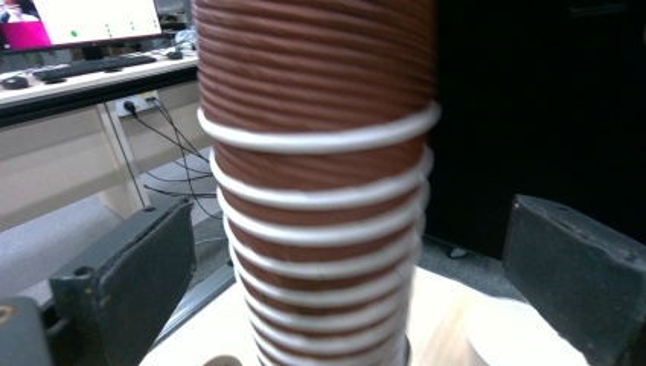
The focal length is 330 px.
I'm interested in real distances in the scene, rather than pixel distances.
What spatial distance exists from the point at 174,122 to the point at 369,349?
1525mm

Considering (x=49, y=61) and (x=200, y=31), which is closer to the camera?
(x=200, y=31)

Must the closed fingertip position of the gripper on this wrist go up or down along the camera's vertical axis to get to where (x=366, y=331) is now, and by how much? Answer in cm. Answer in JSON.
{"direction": "down", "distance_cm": 5.4}

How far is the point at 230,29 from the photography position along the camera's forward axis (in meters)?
0.092

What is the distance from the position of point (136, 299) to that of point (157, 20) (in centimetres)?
188.7

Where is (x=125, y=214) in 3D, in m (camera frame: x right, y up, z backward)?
(-0.971, -0.151, -1.619)

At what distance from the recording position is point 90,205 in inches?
72.91

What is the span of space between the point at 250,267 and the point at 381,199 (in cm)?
5.8

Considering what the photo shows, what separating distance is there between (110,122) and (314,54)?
1.442 meters

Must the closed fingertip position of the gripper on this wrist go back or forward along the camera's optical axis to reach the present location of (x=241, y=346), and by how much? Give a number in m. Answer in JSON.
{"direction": "forward", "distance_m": 0.239}

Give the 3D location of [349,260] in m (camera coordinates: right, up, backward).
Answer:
(0.009, -0.027, -0.116)

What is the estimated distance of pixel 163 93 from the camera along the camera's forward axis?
1390 millimetres

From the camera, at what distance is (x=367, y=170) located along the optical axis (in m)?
0.104

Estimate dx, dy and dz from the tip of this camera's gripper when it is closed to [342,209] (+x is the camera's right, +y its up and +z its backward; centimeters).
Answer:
(-0.3, -0.1, 0.7)

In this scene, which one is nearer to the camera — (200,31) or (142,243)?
(142,243)

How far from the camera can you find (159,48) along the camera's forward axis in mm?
1737

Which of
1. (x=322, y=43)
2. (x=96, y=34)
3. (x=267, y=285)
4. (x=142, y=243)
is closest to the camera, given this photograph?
(x=142, y=243)

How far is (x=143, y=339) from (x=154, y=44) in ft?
6.544

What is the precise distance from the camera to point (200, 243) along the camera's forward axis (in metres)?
1.516

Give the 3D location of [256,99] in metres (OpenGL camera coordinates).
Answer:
(-0.019, 0.025, -0.097)

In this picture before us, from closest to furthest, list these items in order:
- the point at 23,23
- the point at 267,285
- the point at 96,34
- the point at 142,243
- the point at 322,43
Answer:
the point at 142,243, the point at 322,43, the point at 267,285, the point at 23,23, the point at 96,34

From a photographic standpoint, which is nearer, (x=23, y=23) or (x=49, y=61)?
(x=23, y=23)

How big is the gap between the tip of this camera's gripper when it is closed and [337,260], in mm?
20

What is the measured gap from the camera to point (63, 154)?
46.82 inches

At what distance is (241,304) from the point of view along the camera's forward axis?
401 mm

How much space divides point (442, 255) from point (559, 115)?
2.817ft

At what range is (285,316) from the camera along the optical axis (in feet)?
0.427
